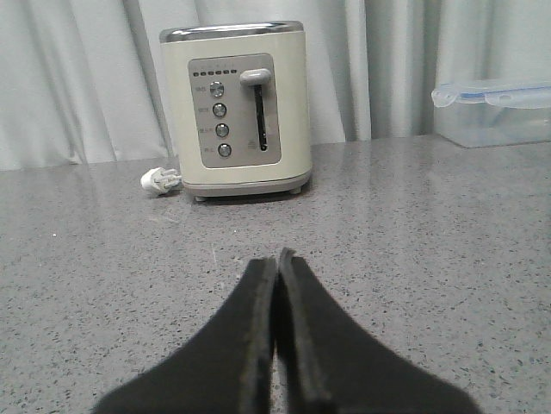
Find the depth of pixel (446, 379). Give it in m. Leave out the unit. 0.210
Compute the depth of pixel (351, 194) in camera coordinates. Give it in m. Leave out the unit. 0.462
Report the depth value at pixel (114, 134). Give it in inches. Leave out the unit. 27.2
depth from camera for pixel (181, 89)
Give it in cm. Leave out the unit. 42.1
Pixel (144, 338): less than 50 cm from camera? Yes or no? Yes
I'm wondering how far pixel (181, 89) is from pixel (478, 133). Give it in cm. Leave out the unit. 40.3
